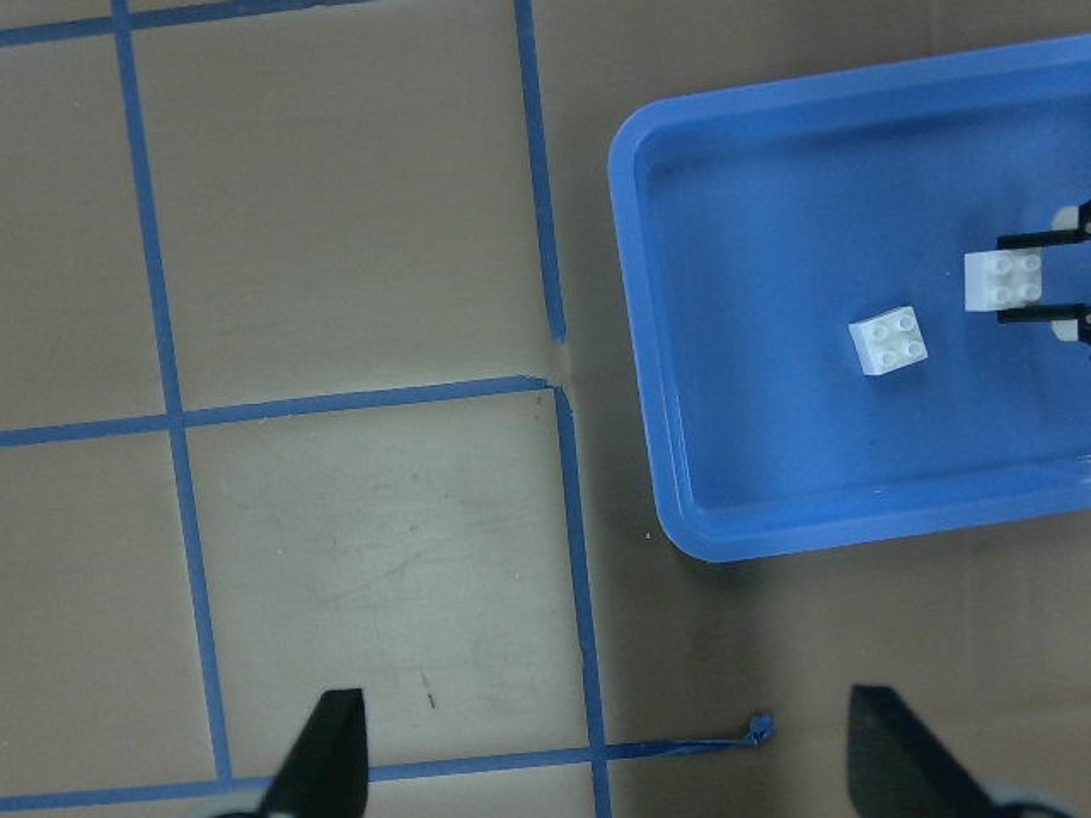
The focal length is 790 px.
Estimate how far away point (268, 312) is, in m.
0.484
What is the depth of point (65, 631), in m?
0.502
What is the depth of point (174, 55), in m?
0.472
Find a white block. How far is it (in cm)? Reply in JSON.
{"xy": [888, 339], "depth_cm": 45.8}
